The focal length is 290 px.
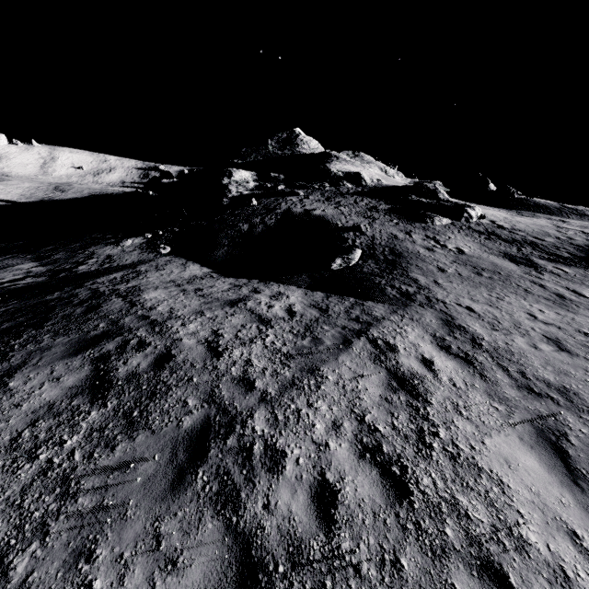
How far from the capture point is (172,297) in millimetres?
9906

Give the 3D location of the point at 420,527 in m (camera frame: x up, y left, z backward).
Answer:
(-2.86, -1.54, -3.61)

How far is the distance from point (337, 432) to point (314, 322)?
13.2 ft

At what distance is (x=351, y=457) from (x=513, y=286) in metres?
11.4

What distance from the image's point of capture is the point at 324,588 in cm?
305

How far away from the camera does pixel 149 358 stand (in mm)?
6215

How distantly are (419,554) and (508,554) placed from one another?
3.60 ft

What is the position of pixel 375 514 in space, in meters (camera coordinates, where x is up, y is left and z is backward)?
(-2.76, -1.02, -3.69)

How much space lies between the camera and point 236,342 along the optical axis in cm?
698

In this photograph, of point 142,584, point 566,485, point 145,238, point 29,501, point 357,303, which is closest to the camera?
point 142,584

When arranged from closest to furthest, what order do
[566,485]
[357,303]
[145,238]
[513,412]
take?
[566,485] < [513,412] < [357,303] < [145,238]

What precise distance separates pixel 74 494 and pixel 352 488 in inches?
140

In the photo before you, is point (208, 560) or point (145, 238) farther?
point (145, 238)

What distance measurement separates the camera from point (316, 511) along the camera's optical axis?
12.0ft

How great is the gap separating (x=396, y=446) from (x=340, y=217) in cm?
1887

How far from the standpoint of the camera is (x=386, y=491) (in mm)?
3945

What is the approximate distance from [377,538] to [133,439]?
3.60 meters

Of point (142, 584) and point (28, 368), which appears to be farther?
point (28, 368)

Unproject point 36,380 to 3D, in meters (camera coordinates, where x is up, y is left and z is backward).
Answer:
(-1.59, 4.76, -5.43)

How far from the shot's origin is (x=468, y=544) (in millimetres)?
3506

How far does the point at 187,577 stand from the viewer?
3.04 meters

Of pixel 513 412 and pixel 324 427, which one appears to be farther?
pixel 513 412

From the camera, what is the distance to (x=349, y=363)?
6.38 meters
